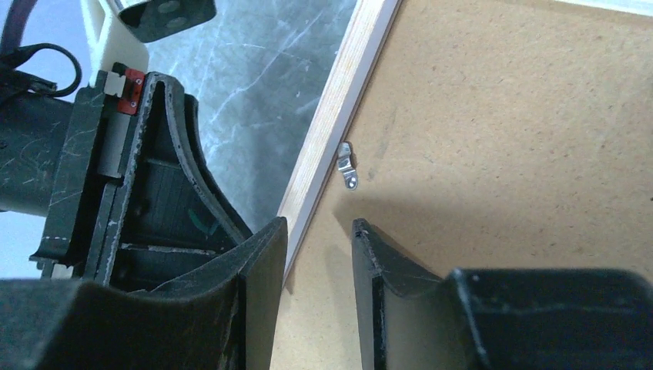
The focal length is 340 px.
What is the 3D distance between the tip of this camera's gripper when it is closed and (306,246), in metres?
0.036

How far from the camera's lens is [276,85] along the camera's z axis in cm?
21.4

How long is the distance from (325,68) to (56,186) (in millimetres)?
135

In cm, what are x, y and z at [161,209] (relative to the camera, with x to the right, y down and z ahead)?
(-8.0, 1.2, 15.6)

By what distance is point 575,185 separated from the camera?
0.102 meters

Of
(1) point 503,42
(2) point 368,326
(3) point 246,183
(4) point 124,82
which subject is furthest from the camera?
(3) point 246,183

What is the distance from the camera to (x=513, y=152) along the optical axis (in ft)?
0.371

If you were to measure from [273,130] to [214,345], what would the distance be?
16.6 centimetres

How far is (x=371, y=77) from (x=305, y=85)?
5.6cm

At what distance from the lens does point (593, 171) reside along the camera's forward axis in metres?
0.099

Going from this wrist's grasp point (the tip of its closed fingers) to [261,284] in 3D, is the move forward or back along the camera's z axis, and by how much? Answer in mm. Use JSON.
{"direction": "back", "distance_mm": 47}

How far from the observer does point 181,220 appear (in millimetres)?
159

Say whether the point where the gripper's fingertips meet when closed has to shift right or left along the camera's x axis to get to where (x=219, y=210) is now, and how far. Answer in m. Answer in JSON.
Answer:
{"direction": "left", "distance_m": 0.049}

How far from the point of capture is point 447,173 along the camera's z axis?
0.421ft

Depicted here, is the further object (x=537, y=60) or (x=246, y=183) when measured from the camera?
(x=246, y=183)

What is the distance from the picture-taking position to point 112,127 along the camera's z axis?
0.146m

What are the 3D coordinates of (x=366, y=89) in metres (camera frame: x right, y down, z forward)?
(0.016, -0.043, 0.153)

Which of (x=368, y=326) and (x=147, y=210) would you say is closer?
(x=368, y=326)

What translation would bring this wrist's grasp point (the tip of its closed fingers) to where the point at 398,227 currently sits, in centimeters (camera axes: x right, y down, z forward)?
(3.4, 0.0, -0.6)

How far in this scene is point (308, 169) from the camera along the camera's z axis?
16.4cm

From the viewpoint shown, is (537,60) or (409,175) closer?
(537,60)

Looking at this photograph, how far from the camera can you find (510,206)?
11.4cm

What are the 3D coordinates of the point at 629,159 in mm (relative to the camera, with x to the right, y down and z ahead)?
(84, -7, 94)

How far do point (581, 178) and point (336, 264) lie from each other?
0.108m

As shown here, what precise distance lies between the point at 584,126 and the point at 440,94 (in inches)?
1.93

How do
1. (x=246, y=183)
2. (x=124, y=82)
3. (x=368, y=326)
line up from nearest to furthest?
1. (x=368, y=326)
2. (x=124, y=82)
3. (x=246, y=183)

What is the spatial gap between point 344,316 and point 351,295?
1.2cm
